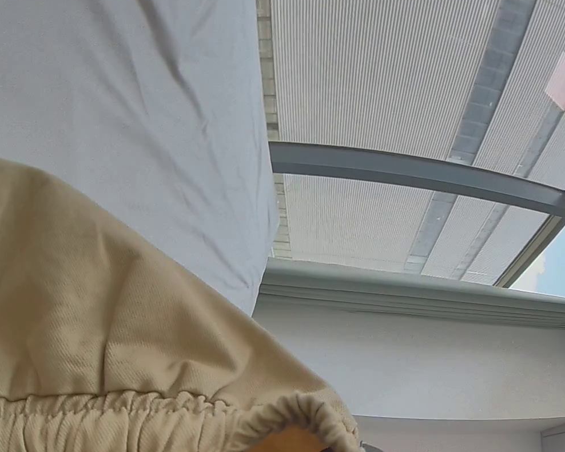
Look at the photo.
[INFO] depth of point (x=405, y=50) (meters): 1.0
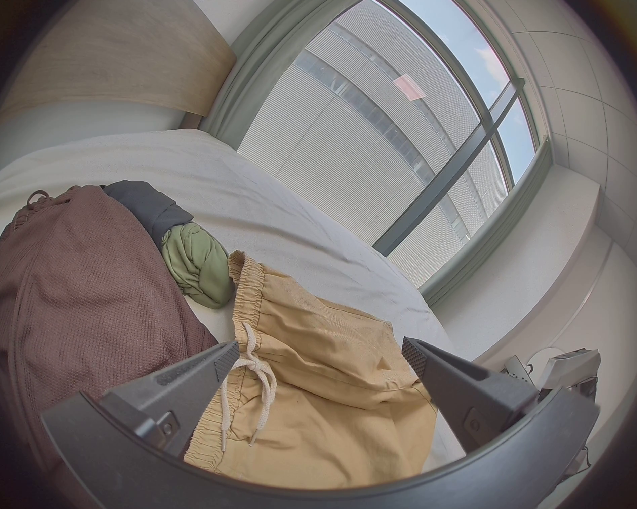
[INFO] depth of point (x=275, y=97) (meters): 0.8
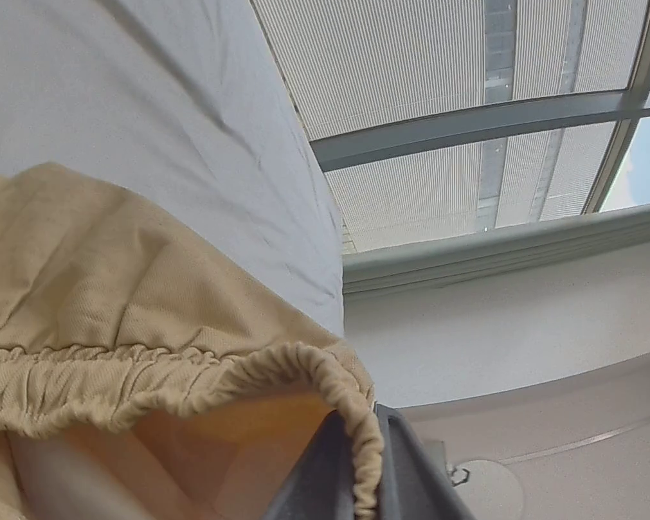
[INFO] depth of point (x=431, y=262) (meters): 1.9
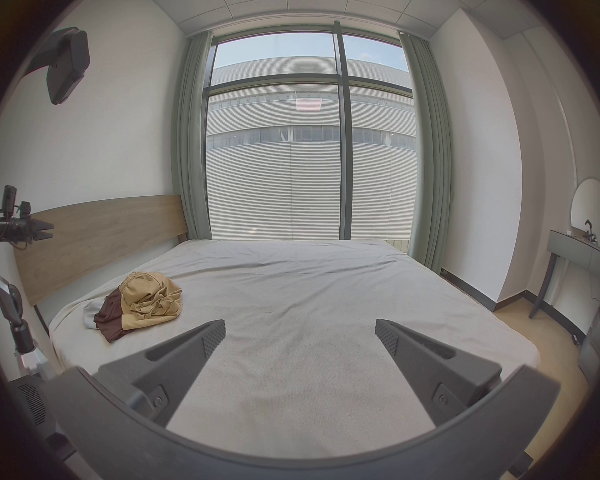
[INFO] depth of point (x=340, y=130) (meters): 1.4
